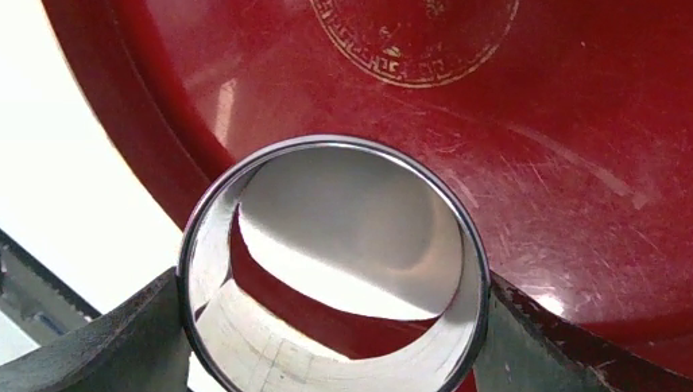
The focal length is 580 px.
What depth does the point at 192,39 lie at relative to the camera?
23.1 centimetres

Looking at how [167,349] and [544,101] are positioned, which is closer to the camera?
[167,349]

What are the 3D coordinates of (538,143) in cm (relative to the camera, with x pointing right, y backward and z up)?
(5.7, -17.4, 1.6)

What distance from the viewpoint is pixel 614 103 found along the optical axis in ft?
0.514

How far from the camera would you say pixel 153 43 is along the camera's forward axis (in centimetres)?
24.4

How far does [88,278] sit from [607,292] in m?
0.353

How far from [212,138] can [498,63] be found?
0.135 metres

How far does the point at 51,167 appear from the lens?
0.358 meters

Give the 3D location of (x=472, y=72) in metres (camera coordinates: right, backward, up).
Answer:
(0.037, -0.174, 0.037)

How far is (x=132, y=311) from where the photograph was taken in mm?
105

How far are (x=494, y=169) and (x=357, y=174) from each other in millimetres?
61

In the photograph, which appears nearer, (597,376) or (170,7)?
(597,376)

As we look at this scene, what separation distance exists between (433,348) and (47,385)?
92mm

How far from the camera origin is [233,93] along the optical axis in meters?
0.233

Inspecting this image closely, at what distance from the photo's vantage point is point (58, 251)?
41.7 centimetres

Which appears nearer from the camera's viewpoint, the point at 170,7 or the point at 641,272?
the point at 641,272

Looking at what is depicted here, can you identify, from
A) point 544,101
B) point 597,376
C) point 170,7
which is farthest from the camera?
point 170,7

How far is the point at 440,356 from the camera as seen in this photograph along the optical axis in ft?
0.443

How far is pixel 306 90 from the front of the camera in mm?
212

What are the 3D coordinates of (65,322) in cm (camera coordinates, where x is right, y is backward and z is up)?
(-23.6, -47.8, -10.6)

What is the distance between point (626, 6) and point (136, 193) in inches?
10.15

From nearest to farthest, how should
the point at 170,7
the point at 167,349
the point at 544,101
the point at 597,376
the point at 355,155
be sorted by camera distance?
the point at 597,376 < the point at 167,349 < the point at 355,155 < the point at 544,101 < the point at 170,7

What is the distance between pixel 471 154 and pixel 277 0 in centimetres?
8.4
